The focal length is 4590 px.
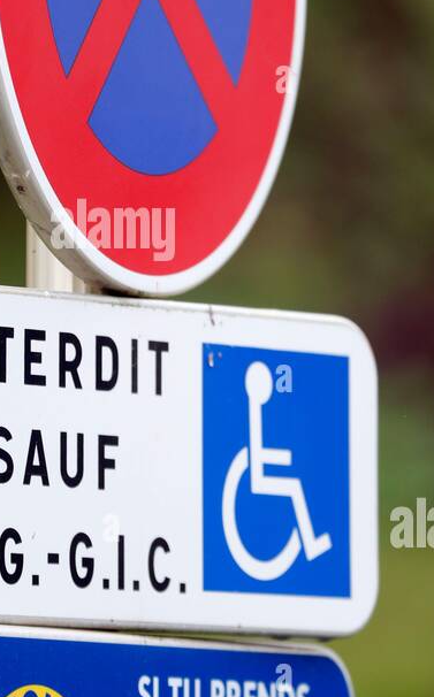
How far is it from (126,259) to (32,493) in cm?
34

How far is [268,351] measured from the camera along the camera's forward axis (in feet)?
15.5

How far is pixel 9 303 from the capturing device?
166 inches

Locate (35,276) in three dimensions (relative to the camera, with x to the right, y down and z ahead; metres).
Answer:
(-0.18, -0.07, 4.44)

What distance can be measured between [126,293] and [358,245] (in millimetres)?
14000

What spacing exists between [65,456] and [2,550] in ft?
0.59

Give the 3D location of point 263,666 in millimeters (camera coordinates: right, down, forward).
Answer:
(47, 324, 4683)

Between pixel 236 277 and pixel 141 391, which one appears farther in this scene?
pixel 236 277

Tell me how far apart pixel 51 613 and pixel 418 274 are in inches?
520

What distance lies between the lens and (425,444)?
25.6m

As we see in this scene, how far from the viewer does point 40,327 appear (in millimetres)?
4271

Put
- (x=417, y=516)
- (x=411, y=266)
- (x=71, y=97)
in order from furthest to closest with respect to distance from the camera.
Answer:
(x=417, y=516), (x=411, y=266), (x=71, y=97)

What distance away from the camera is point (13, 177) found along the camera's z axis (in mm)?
4253

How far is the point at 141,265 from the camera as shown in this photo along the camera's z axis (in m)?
4.48

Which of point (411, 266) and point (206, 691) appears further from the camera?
point (411, 266)

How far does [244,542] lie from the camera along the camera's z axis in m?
4.61

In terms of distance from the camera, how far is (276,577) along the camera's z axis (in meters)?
4.66

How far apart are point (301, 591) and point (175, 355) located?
1.09ft

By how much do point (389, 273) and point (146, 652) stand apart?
13.4 m

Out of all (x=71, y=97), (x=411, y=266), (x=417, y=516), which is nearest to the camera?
(x=71, y=97)

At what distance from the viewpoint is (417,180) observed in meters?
18.1

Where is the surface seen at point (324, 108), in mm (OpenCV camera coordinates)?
(425, -952, 18206)

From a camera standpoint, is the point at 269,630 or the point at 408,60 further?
the point at 408,60
